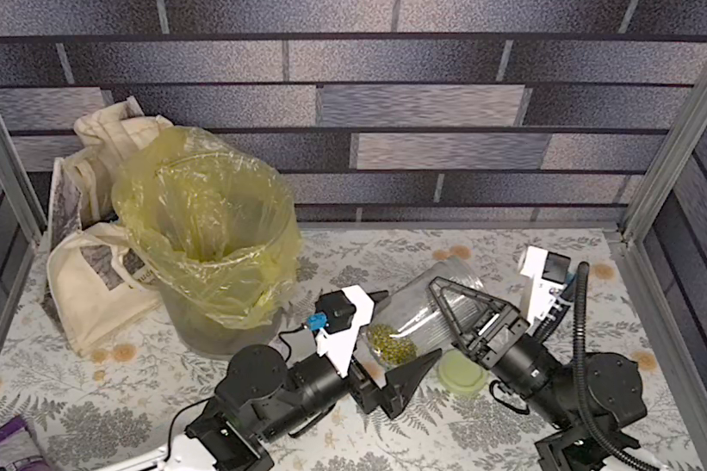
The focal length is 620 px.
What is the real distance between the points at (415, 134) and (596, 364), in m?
0.634
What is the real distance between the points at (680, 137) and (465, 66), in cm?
40.4
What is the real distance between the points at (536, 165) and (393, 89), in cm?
32.6
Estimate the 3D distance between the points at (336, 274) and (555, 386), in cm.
58.6
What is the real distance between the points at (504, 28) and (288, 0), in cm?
33.8
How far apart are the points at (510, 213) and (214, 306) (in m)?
0.679
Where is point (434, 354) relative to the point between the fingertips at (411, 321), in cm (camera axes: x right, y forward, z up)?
1.8, -3.8, -3.2
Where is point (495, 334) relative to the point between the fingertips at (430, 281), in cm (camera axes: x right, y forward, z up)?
5.3, -6.2, -5.3
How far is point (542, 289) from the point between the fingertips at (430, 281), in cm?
11.8
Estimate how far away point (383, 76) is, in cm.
103.7
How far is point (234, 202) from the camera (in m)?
0.999
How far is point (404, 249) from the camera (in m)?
1.205
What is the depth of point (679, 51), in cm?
99.5
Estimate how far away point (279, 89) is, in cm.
105.0
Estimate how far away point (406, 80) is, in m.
1.042
